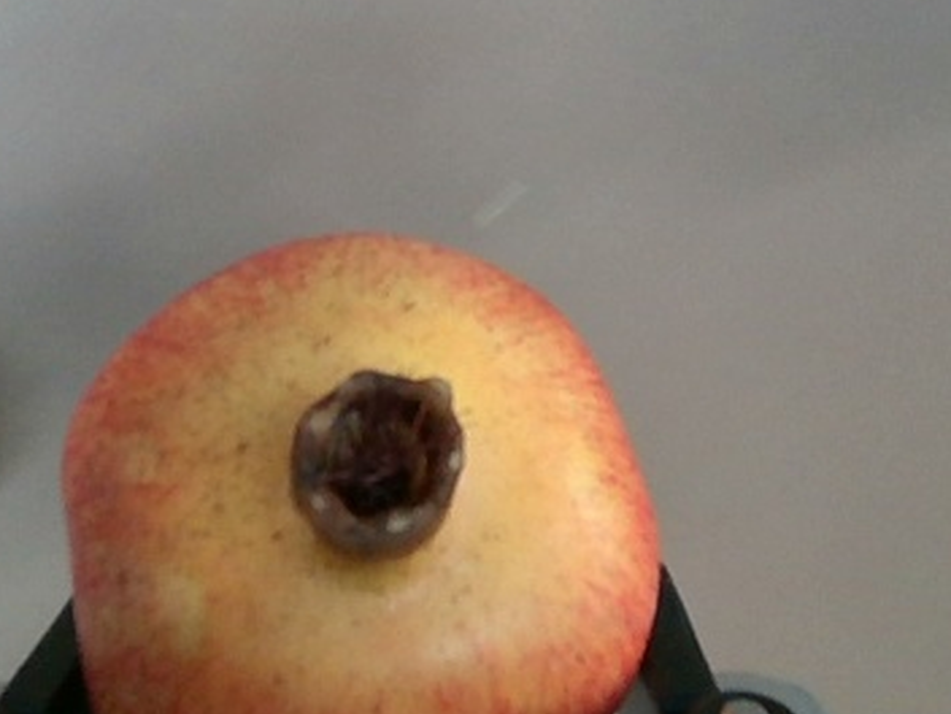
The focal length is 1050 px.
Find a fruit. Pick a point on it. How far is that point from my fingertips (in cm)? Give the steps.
Where the fingertips would meet: pixel (378, 601), depth ~ 16.4 cm
Fruit: pixel (360, 542), depth ~ 10.7 cm
Ahead = object depth - fingertip depth = 10.7 - 16.4 = -5.7 cm
Right of the fingertips ~ 0.2 cm
Down from the fingertips ~ -2.7 cm
Total distance = sqrt(ahead**2 + right**2 + down**2) = sqrt((-5.7)**2 + 0.2**2 + (-2.7)**2) = 6.3 cm
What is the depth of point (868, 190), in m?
0.312
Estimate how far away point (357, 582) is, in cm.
10.9
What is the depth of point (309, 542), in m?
0.110
